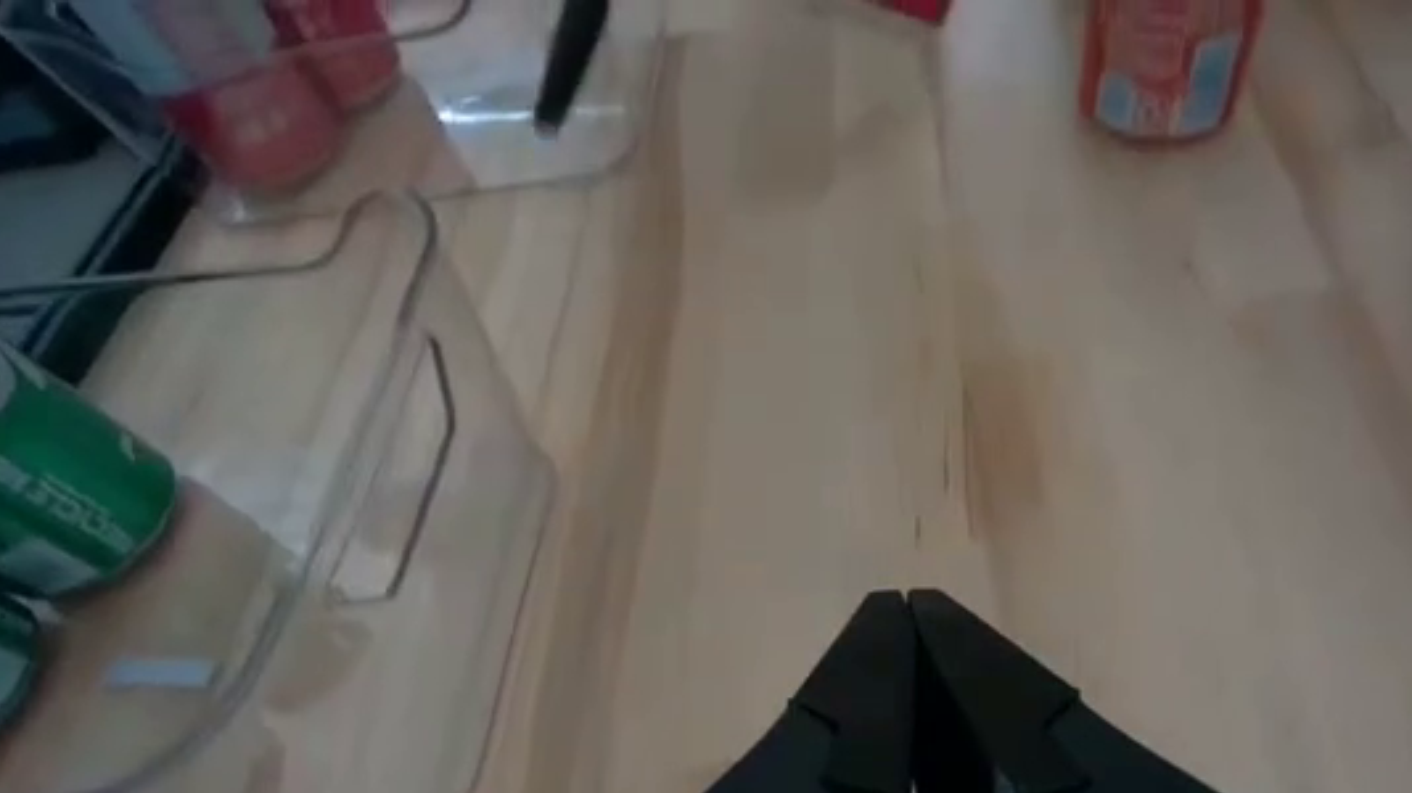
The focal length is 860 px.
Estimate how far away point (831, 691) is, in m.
0.076
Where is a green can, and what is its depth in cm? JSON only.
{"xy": [72, 490], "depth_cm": 28.1}
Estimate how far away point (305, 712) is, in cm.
27.2
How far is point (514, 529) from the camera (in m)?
0.300
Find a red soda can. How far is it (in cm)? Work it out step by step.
Pixel: (1170, 48)
Edge pixels: (1082, 72), (1244, 72)
Apparent size = 1244 − 1082 = 162 px
Real size ≈ 6.2 cm
Distance = focal length × real size ÷ apparent size = 860 × 6.2 ÷ 162 = 32.9 cm
